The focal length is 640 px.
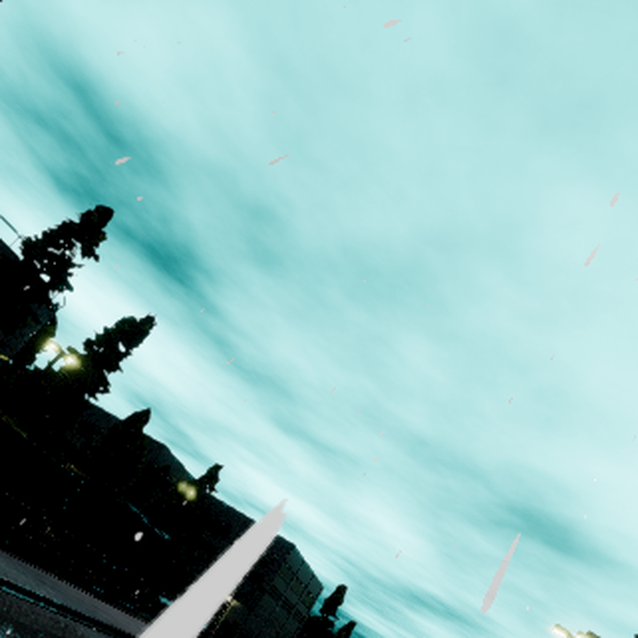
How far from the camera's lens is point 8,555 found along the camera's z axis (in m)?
29.5

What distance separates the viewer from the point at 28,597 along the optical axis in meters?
23.5

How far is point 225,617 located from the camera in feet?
254

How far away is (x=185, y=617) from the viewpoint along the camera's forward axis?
0.31m

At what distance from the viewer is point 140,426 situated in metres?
72.0

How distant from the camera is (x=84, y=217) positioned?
4279 centimetres

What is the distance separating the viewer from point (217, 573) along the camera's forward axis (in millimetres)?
324

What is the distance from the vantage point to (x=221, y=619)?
250 ft

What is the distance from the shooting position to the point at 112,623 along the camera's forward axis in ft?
99.3
